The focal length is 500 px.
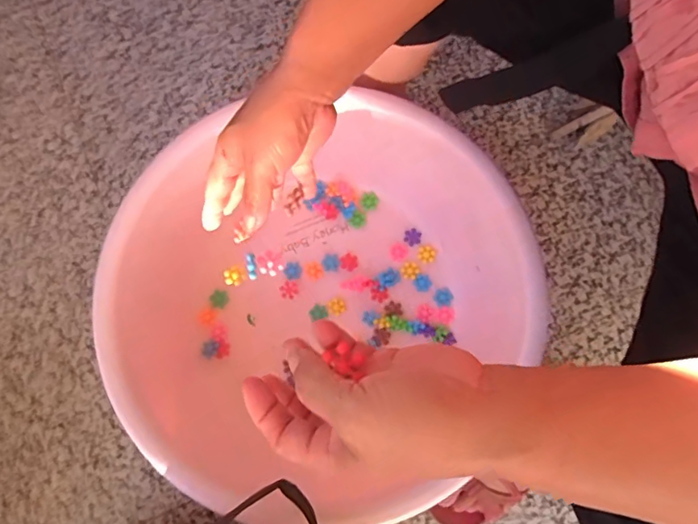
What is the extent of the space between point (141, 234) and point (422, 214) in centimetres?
38.2

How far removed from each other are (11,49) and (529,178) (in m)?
0.830

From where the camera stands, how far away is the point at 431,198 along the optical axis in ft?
2.408

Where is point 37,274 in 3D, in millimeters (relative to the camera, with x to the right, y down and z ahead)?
(-445, 18, 715)

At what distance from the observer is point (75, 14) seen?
790 millimetres

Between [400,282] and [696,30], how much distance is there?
0.501m

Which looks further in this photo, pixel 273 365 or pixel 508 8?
pixel 273 365

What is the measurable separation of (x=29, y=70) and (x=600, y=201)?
901 mm

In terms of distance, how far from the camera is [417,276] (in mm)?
719

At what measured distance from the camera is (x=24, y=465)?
0.674 m

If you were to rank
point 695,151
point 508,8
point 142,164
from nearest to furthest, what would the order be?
point 695,151
point 508,8
point 142,164

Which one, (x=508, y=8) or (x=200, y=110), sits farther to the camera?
(x=200, y=110)

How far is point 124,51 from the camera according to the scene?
778mm

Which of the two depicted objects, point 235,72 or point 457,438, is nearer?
point 457,438

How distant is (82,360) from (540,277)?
0.614m

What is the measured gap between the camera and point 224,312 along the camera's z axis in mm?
712

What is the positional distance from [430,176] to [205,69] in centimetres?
38.3

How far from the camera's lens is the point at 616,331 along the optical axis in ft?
2.386

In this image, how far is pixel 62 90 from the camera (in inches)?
30.21

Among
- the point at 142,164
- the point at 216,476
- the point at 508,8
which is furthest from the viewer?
the point at 142,164

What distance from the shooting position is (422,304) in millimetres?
709

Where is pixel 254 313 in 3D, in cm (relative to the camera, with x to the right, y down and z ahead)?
(-13.6, 7.5, 71.9)

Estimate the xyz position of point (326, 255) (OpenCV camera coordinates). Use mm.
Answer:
(-32, -9, 722)
